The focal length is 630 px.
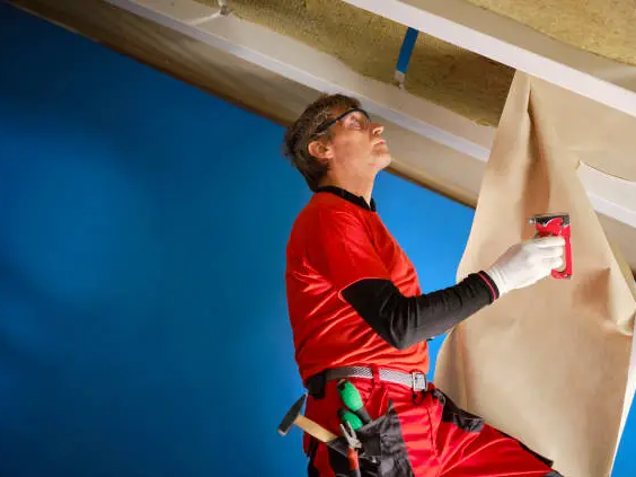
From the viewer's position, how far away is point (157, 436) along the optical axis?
1.72 meters

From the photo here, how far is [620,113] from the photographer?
126cm

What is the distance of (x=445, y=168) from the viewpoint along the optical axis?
185cm

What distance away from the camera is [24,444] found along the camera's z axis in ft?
5.54

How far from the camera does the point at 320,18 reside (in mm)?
1436

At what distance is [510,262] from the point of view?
1.08 metres

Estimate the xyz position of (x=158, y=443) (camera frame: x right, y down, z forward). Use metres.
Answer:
(-0.44, 0.56, 1.72)

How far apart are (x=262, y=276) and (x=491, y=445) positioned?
32.2 inches

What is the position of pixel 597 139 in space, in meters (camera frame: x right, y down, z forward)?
(0.59, -0.21, 1.33)

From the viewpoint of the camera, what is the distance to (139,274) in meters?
1.80

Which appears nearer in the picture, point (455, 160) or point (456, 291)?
point (456, 291)

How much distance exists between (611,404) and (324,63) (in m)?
1.05

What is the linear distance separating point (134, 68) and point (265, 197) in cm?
58

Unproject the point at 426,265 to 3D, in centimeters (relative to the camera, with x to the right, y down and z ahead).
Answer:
(32, 8, 187)

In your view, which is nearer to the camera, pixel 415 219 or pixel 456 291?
pixel 456 291

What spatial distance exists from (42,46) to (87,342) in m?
0.93

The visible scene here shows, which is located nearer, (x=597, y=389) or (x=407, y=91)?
(x=597, y=389)

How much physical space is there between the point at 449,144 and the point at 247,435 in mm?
969

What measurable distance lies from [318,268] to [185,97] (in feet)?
3.22

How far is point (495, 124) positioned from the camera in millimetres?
1538

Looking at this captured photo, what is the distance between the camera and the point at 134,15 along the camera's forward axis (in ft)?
5.76

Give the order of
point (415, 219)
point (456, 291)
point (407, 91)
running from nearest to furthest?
point (456, 291) < point (407, 91) < point (415, 219)

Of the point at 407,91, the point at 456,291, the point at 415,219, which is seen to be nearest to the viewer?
the point at 456,291
